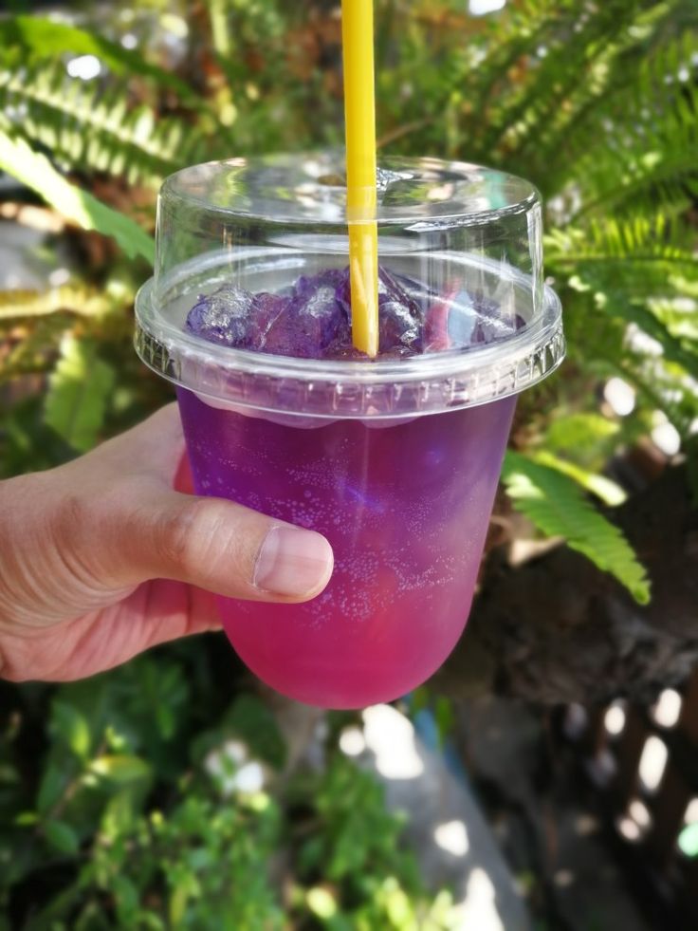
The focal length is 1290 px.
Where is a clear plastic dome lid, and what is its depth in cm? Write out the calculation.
Position in the image: (306, 240)
Endpoints: (155, 270), (557, 301)
Apparent span = √((557 - 155)² + (301 - 270)²) = 403 px
True span ≈ 9.6 cm
Depth = focal length · true span / apparent span = 1290 · 9.6 / 403 = 30.7 cm
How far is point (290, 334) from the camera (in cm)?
29.2
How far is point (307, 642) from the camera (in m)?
0.32
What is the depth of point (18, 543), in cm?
34.3
